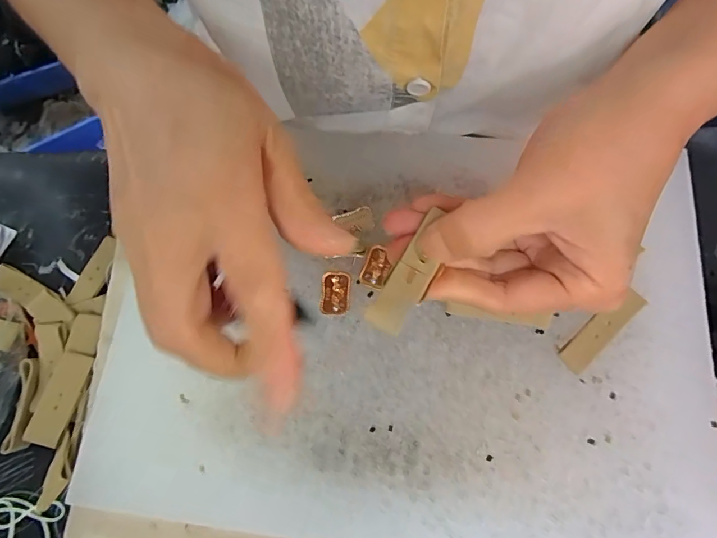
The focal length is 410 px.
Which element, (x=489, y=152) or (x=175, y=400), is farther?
(x=489, y=152)

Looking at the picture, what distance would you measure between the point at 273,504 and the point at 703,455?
0.764 ft

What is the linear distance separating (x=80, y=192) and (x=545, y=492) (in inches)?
15.80

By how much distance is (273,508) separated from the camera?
228 millimetres

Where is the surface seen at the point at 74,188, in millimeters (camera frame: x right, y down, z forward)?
(-238, -68, 353)

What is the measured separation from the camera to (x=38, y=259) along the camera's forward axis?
33.9cm

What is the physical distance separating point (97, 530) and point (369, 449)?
0.175 m

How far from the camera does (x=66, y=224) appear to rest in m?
0.343

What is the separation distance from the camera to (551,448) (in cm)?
22.5

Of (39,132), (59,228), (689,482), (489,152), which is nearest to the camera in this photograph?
(689,482)

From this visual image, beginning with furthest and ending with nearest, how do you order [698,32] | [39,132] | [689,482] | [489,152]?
[39,132] > [489,152] > [689,482] > [698,32]

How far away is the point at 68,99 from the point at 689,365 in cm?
182.4

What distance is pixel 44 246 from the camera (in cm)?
34.2

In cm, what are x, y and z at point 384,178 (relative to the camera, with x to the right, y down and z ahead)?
(1.8, -6.1, 28.1)

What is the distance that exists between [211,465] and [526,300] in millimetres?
196

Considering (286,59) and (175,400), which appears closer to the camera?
(286,59)

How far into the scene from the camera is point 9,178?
0.358 meters

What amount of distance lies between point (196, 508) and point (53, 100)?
168.3 centimetres

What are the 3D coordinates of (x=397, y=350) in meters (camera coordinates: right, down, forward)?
(0.024, 0.049, 0.250)

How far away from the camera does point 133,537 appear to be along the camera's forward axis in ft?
0.829

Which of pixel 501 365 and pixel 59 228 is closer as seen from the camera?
pixel 501 365

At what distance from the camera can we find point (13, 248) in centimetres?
34.6

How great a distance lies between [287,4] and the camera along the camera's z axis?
19.5 cm
